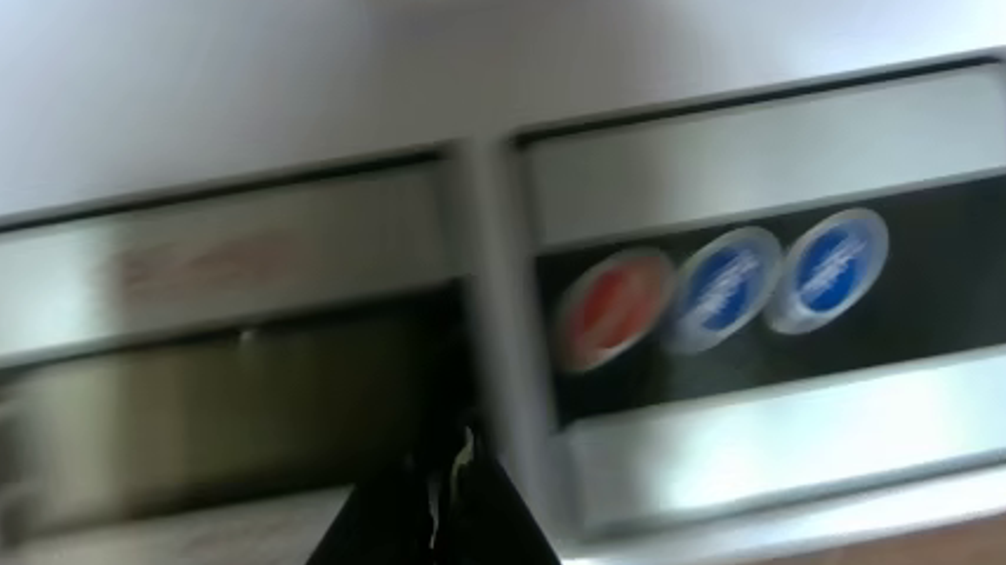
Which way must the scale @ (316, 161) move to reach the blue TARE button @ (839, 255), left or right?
Right.

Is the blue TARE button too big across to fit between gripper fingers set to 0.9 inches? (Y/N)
N.

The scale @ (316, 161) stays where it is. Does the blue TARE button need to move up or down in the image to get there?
Up.

